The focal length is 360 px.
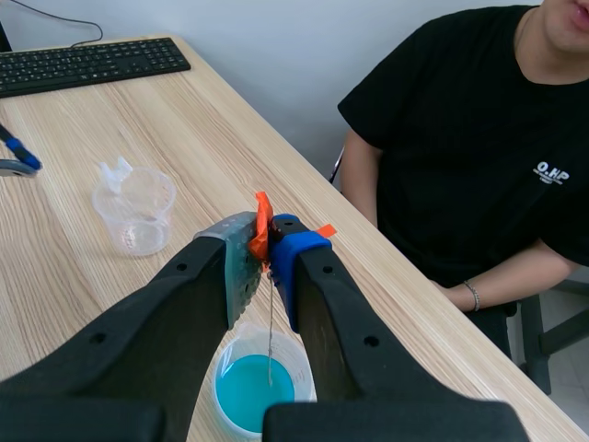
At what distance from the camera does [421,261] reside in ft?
2.398

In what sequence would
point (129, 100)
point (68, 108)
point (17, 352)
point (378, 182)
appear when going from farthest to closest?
point (378, 182) > point (129, 100) > point (68, 108) > point (17, 352)

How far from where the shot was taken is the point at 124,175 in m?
0.457

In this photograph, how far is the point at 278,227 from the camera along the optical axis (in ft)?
0.386

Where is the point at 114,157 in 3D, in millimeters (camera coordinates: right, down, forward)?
(-299, -101, 577)

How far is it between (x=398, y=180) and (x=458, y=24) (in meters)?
0.287

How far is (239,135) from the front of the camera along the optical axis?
0.668 metres

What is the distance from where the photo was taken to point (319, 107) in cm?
97.6

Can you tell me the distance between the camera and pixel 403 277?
534mm

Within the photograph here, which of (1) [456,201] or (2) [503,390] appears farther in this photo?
(1) [456,201]

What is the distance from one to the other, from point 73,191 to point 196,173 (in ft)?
0.586

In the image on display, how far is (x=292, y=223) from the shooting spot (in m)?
0.121

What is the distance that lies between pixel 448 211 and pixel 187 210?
0.463 meters

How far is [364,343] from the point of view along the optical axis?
2.61 inches

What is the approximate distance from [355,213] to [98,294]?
1.272 ft

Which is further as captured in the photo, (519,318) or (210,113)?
(519,318)

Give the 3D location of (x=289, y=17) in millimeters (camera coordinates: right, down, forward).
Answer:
(-24, -459, 813)

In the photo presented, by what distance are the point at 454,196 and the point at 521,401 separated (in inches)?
13.43

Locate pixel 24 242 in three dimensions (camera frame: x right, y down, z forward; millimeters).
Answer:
(-352, 29, 454)

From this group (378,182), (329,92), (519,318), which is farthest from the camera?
(519,318)

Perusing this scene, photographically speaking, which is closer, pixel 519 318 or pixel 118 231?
pixel 118 231

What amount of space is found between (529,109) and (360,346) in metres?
0.625

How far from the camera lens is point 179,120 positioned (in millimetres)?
663
